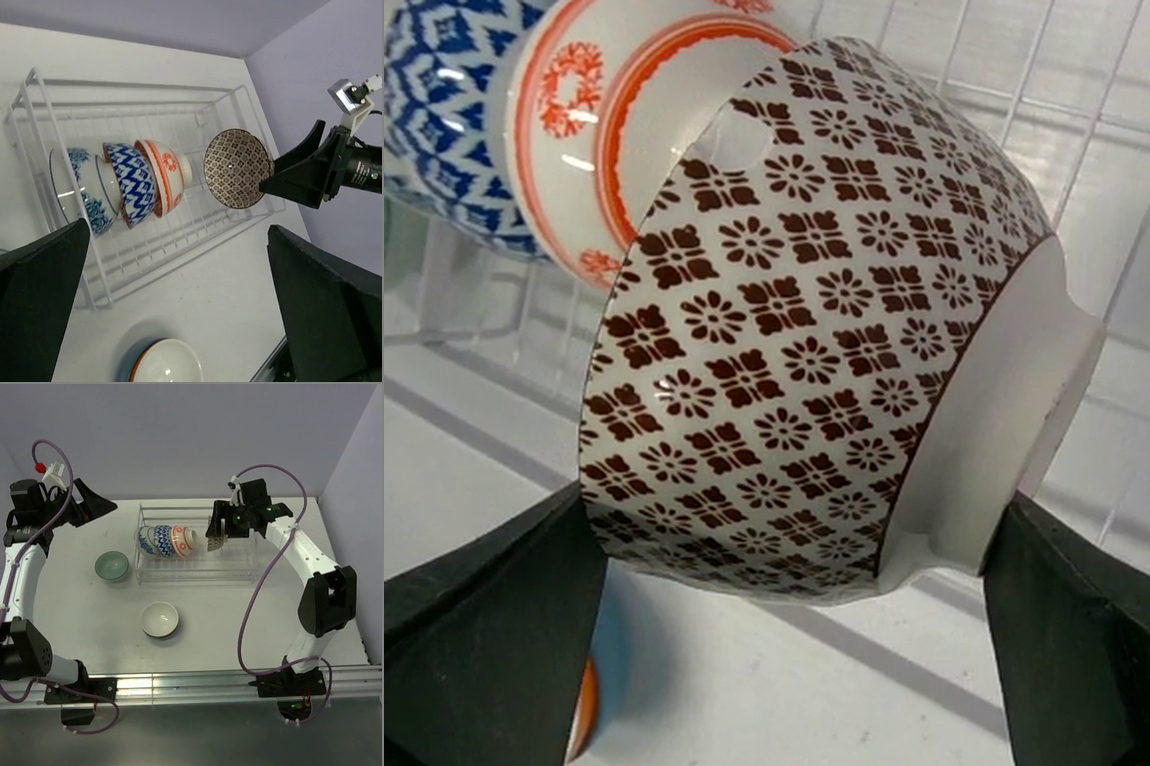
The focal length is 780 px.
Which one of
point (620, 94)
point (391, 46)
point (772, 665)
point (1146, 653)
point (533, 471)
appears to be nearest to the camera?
point (1146, 653)

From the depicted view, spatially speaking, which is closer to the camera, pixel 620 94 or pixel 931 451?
pixel 931 451

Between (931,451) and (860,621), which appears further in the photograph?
(860,621)

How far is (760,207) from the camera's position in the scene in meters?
0.110

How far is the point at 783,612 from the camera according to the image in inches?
14.67

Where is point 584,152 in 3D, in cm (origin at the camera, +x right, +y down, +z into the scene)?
(-5.0, -6.4, 22.2)

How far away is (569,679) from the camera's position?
0.127 metres

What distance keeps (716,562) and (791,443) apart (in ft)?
0.094

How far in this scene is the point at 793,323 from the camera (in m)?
0.110

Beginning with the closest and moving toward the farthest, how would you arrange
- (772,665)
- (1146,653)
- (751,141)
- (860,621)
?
1. (1146,653)
2. (751,141)
3. (860,621)
4. (772,665)

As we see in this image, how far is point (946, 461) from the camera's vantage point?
117 millimetres

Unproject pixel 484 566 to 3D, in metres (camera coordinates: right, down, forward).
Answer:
(-0.036, 0.023, 0.101)

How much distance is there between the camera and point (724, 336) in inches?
4.33

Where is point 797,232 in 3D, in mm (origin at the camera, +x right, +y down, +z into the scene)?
(4, -21, 110)

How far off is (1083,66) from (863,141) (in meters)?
0.205

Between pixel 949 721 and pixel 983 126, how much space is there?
0.832ft

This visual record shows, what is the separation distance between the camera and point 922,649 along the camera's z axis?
0.339 metres

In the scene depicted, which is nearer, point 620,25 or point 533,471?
point 620,25

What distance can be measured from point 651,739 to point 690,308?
0.384 meters

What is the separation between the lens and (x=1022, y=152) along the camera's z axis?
292 mm

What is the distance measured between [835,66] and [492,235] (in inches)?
7.24

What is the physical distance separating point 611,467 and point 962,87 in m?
0.242

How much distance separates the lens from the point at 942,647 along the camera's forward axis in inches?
13.16
